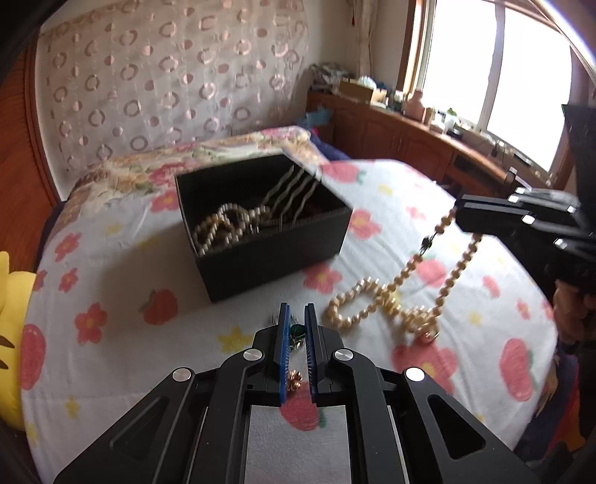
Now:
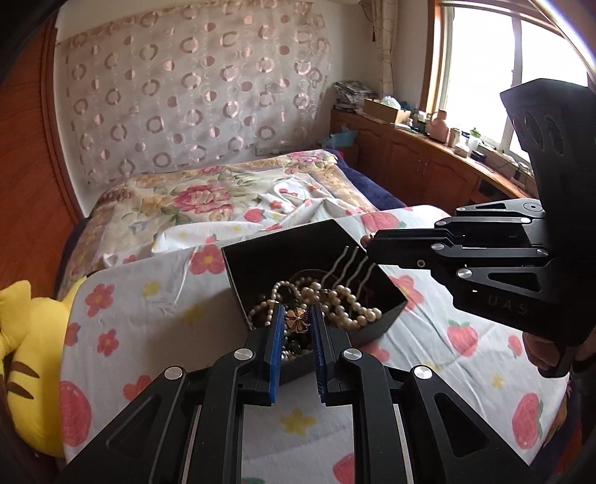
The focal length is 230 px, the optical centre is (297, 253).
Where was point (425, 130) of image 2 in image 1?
[401, 108]
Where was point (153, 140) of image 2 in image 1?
[130, 124]
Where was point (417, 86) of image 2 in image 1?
[394, 67]
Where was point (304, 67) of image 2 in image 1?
[281, 49]
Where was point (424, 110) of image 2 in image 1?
[400, 90]
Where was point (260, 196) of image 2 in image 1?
hidden
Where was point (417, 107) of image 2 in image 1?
[394, 87]
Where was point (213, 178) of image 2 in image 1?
[187, 155]
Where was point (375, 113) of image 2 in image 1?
[351, 93]
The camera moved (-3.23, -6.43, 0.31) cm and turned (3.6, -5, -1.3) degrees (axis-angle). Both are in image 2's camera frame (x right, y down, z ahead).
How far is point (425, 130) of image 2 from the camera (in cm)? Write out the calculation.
Match in image 1: (401, 108)
Lens distortion: too large to triangulate
Depth by eye ≈ 138.9 cm
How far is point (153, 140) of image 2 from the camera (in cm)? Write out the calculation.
Match in image 1: (130, 124)
Lens distortion: too large to triangulate
Depth by eye ≈ 141.6 cm
